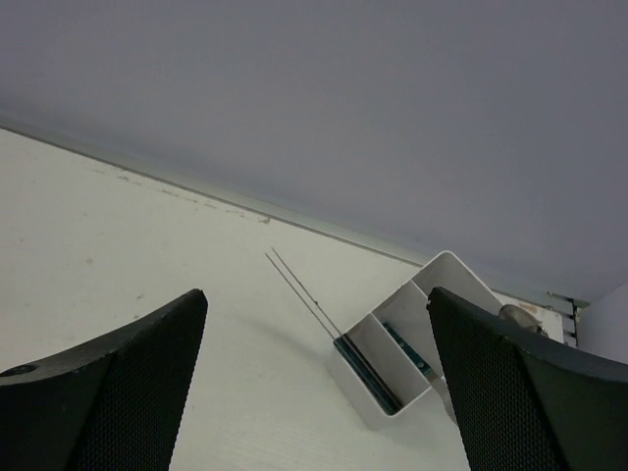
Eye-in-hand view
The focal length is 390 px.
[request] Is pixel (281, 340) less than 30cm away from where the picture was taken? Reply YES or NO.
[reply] NO
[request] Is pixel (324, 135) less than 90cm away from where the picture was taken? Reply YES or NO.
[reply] YES
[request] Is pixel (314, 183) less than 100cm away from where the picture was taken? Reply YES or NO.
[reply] YES
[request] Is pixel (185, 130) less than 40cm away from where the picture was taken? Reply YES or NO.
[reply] NO
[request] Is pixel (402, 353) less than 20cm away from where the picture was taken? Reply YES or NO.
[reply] NO
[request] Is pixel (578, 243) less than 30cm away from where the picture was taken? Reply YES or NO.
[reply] NO
